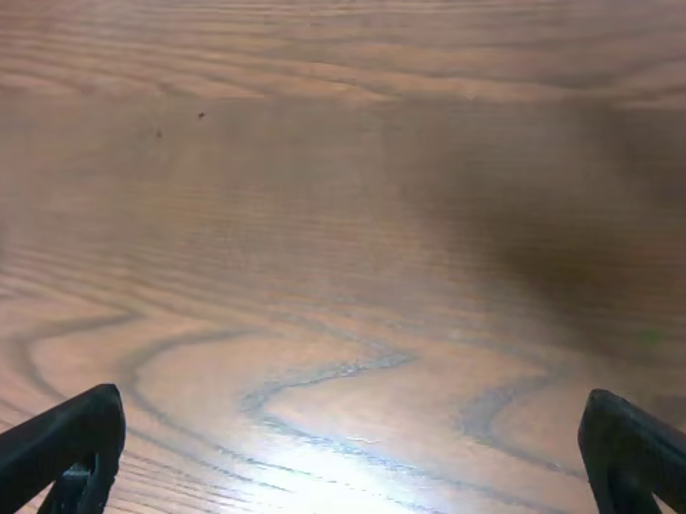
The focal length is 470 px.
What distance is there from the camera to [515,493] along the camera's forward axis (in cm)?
25.5

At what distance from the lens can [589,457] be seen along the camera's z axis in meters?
0.091

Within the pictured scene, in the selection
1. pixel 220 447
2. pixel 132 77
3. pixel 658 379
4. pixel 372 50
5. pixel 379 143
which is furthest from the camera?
pixel 132 77

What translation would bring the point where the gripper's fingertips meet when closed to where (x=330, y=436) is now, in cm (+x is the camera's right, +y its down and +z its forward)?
(-0.9, 7.6, 19.0)

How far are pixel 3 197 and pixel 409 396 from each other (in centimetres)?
37.2

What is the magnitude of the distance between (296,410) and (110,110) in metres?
0.295

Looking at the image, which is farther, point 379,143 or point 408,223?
point 379,143

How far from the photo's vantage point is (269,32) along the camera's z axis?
1.243ft

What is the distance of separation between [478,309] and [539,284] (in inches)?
1.57

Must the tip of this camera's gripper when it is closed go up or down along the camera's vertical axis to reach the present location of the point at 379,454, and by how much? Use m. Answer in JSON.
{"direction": "down", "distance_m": 0.084}

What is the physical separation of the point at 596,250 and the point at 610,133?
0.080m

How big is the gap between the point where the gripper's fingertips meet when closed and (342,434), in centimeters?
20.3

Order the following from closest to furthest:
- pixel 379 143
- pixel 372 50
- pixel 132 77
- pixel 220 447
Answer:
pixel 220 447 → pixel 379 143 → pixel 372 50 → pixel 132 77

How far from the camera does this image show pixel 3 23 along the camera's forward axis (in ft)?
1.487

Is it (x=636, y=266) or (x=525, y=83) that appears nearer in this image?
(x=636, y=266)

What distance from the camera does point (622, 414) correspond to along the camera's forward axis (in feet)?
0.260

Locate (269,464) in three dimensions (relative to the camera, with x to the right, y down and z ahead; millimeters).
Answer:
(-46, 129, 289)

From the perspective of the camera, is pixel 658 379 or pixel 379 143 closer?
pixel 658 379

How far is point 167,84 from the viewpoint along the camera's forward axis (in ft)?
1.271

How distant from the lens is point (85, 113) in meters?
0.399

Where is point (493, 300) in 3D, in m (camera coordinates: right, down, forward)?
(0.093, 0.027, 0.285)

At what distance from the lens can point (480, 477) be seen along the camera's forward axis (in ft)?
0.855

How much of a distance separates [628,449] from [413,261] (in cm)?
22.7

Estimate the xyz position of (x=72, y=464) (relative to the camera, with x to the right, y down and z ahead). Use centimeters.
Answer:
(-4.6, 3.5, 7.9)

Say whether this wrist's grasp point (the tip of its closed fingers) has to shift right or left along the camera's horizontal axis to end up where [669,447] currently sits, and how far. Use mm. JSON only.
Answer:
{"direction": "right", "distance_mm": 47}

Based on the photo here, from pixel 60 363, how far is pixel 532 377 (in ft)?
1.065

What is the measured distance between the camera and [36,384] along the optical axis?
0.340 m
